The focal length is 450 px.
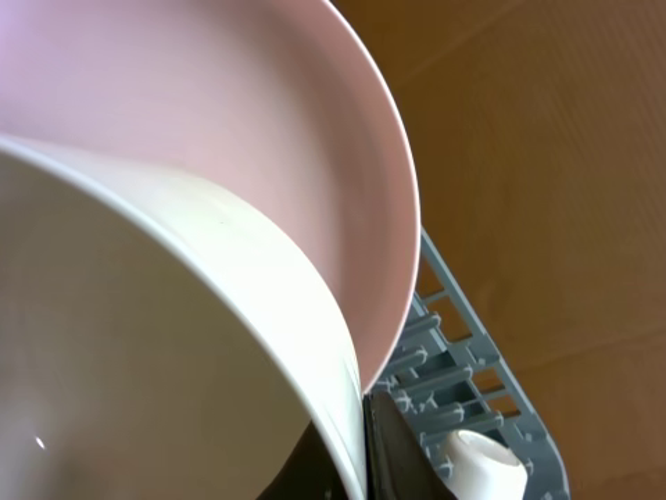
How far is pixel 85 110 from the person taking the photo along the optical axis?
0.17 meters

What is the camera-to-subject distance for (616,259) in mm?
447

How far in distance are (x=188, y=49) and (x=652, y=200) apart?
439mm

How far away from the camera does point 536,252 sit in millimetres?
478

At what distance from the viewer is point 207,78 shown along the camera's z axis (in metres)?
0.17

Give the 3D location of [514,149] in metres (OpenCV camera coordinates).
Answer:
(0.187, -0.103, 0.452)

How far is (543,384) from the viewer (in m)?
0.53

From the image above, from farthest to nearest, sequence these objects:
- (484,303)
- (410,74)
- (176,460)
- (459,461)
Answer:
(484,303), (410,74), (459,461), (176,460)

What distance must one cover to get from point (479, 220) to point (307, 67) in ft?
1.23

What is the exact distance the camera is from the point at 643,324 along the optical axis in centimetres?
46.0

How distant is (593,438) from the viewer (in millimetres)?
524

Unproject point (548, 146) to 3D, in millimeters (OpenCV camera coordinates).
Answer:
(217, -104, 438)

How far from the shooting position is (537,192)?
0.46m

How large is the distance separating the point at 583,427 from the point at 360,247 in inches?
20.01

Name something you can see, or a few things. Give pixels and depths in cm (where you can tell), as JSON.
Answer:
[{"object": "pink-white plate", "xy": [194, 125]}, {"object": "small white cup", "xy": [486, 465], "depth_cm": 27.4}, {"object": "white bowl", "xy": [83, 320]}]

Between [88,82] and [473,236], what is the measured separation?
16.37 inches

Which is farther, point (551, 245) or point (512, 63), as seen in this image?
point (551, 245)

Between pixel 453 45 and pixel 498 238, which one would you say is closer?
pixel 453 45
